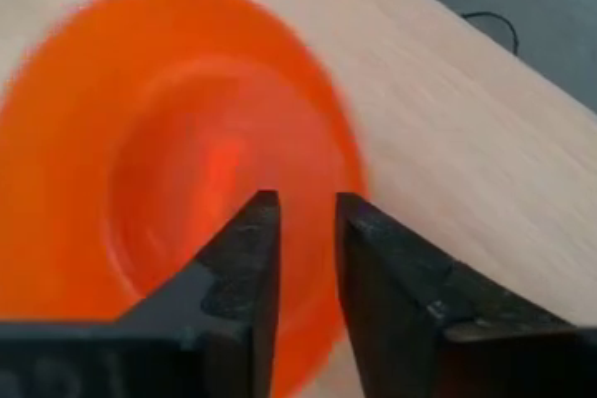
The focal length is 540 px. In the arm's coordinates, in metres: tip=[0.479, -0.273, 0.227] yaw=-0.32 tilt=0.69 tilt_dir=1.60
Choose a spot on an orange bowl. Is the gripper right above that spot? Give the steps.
Orange bowl: at (169, 113)
Spot straight below the gripper: (352, 241)
Gap right in the image ≈ -0.060 m
Gap up in the image ≈ 0.044 m
Image right, in the arm's axes = (cos(yaw), sin(yaw)) = (cos(-0.32), sin(-0.32)) = (0.949, -0.315)
Image up, in the arm's axes = (-sin(yaw), cos(yaw)) = (0.315, 0.949)
Move = gap right × image right + gap up × image up = -0.060 × (0.949, -0.315) + 0.044 × (0.315, 0.949) = (-0.043, 0.061) m
Target = tip + move = (0.479, -0.273) + (-0.043, 0.061) = (0.436, -0.212) m
Distance to move = √((-0.043)² + 0.061²) = 0.075 m
Lined up (within 0.02 m)? 0.075 ≥ 0.02, so no
